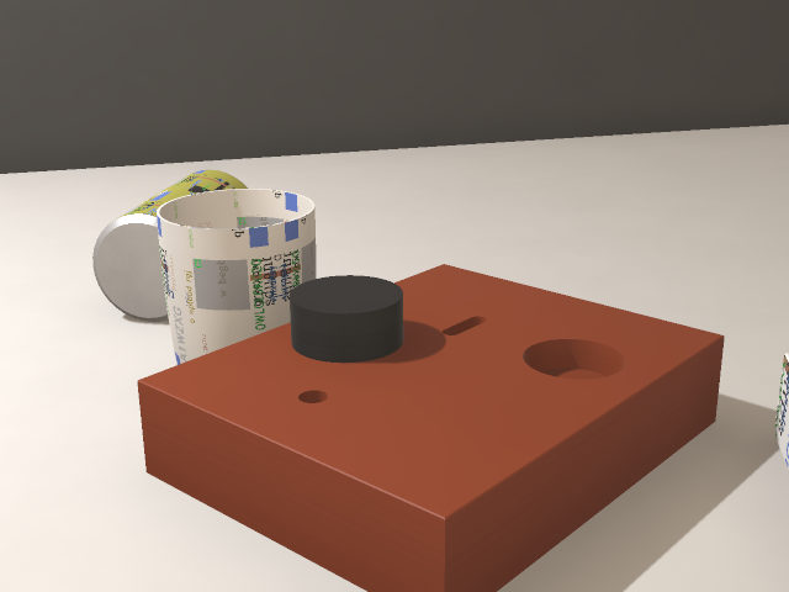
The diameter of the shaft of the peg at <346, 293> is 5.1 centimetres.
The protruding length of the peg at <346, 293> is 2.3 centimetres.
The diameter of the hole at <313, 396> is 1.2 centimetres.
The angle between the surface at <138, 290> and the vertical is 0 deg.
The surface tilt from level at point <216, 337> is 86 deg.
